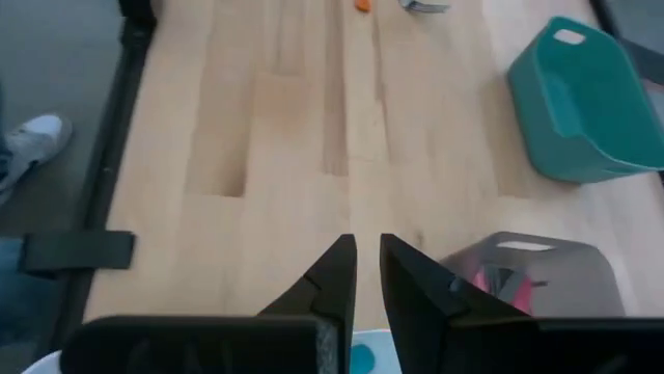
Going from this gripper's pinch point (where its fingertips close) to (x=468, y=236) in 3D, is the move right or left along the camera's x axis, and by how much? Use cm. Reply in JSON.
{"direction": "right", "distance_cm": 12.7}

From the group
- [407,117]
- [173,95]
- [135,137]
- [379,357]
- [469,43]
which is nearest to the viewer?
[379,357]

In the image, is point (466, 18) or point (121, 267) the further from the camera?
point (466, 18)

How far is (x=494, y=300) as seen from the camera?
0.064 m

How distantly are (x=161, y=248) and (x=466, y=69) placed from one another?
415 millimetres

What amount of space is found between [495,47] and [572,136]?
197 millimetres

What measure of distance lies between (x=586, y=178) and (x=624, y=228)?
12.0 cm

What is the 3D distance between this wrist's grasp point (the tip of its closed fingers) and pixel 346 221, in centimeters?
19.4

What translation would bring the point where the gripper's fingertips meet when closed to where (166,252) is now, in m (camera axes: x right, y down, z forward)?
(-0.132, 0.027, 0.133)

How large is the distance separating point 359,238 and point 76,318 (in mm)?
210

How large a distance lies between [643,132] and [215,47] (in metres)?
0.513

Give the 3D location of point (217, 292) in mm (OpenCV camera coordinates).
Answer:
(-86, 75, 245)

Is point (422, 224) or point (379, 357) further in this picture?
point (422, 224)

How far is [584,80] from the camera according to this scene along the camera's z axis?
1.597ft

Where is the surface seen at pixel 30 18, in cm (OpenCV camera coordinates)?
(-90.6, -50.7, 100.0)

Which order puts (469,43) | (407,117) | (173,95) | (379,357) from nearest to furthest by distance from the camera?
(379,357)
(173,95)
(407,117)
(469,43)

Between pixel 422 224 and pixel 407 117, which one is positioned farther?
pixel 407 117

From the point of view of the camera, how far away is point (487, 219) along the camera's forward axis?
1.202 ft

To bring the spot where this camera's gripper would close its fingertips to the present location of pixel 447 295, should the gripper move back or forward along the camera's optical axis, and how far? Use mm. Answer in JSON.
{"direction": "back", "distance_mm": 43}

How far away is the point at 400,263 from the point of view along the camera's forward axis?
0.272 feet

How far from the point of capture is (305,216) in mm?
291

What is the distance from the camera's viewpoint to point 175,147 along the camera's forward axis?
0.892 ft

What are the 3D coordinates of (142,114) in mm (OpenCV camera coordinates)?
(-155, -60, 271)

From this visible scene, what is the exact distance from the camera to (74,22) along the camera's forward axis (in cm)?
103.4

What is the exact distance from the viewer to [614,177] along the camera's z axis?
1.280ft

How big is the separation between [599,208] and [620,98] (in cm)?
14.9

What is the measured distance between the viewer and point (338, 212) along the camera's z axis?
30.4cm
